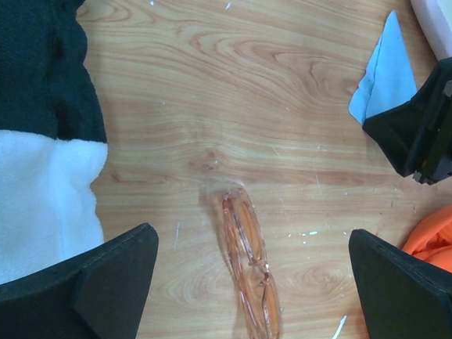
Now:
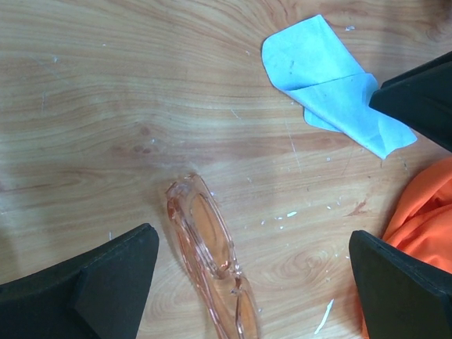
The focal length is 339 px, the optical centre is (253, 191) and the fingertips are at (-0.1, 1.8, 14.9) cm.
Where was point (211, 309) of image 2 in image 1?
[243, 297]
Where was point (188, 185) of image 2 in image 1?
[237, 194]
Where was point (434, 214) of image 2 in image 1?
[439, 250]
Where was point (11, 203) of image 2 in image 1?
[120, 190]
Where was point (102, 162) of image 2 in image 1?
[181, 171]
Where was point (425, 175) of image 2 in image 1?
[431, 218]
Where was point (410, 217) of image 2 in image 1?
[417, 251]
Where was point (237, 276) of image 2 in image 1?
[266, 272]
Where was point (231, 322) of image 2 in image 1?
[257, 308]
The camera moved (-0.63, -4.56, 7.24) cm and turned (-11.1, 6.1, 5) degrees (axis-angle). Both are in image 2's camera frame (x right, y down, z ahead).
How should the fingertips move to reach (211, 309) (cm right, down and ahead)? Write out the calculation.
Match in image 1: (243, 297)
Lens distortion: small
Without the rotation = (243, 297) rotated by (11.1, -6.1, -5) degrees = (214, 231)
Shift in y = 231 − 309 = -78 px
Pixels from centre = 231 − 191 = 40 px
Depth = (focal length × move down − pixels from centre × move ahead) / shift = (339 × (-4.56) − 40 × 7.24) / (-78) = (-1545.84 − 289.6) / (-78) = -1835.44 / (-78) = 23.5 cm
Right of the camera = (x − centre x) × depth / focal length = (211 − 253) × 23.5 / 339 = -2.9 cm
Down from the camera = (y − centre y) × depth / focal length = (309 − 191) × 23.5 / 339 = 8.2 cm
Offset = (right, down, depth) − fingertips = (-2.9, 8.2, 23.5) − (-0.1, 1.8, 14.9) = (-2.8, 6.4, 8.6) cm
Between the fingers? no
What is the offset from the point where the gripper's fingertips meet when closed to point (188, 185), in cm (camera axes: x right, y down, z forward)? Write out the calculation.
Match in image 1: (237, 194)
Lens distortion: small
Without the rotation = (237, 194) rotated by (11.1, -6.1, -5) degrees = (197, 130)
Shift in y = 130 − 185 = -55 px
Pixels from centre = 130 − 191 = -61 px
Depth = (focal length × move down − pixels from centre × move ahead) / shift = (339 × (-4.56) − (-61) × 7.24) / (-55) = (-1545.84 − (-441.64)) / (-55) = -1104.2 / (-55) = 20.1 cm
Right of the camera = (x − centre x) × depth / focal length = (188 − 253) × 20.1 / 339 = -3.9 cm
Down from the camera = (y − centre y) × depth / focal length = (185 − 191) × 20.1 / 339 = -0.4 cm
Offset = (right, down, depth) − fingertips = (-3.9, -0.4, 20.1) − (-0.1, 1.8, 14.9) = (-3.8, -2.2, 5.2) cm
Between the fingers? no
